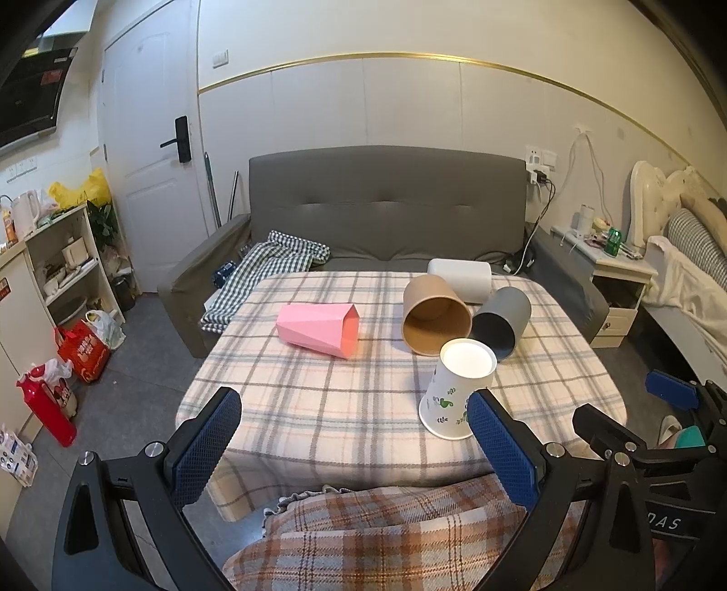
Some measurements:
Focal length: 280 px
Give the depth of the white cup at column 461, row 273 relative to the camera.

About 16.2 in.

Estimate depth: the plaid table at column 318, row 409.

About 11.2 in.

what's the real distance the pink faceted cup at column 318, row 330 to the grey sofa at column 386, row 209

About 31.7 in.

Camera distance of the brown cup at column 434, row 316?

About 15.9 in.

Could you check which is nearer to the camera, the grey sofa at column 386, row 209 or the pink faceted cup at column 318, row 330?

The pink faceted cup.

